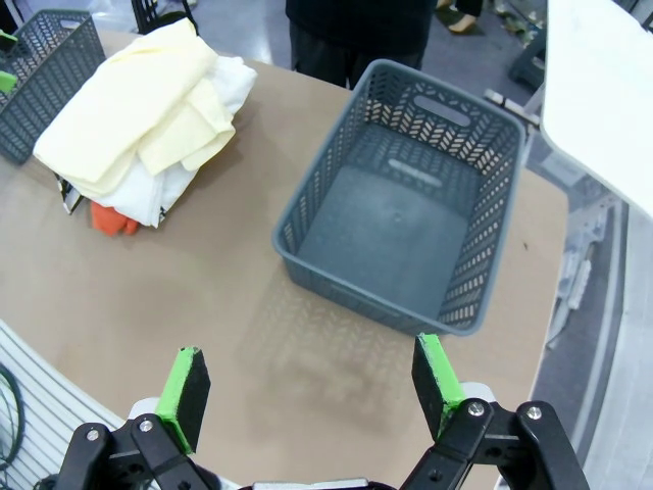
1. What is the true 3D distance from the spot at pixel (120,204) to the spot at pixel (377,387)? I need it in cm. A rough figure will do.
39 centimetres
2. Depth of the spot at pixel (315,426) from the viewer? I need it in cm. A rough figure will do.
41 centimetres
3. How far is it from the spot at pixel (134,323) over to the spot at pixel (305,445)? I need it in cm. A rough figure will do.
27 centimetres
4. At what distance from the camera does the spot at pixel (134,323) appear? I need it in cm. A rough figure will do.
44 centimetres
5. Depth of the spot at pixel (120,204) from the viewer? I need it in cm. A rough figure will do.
41 centimetres
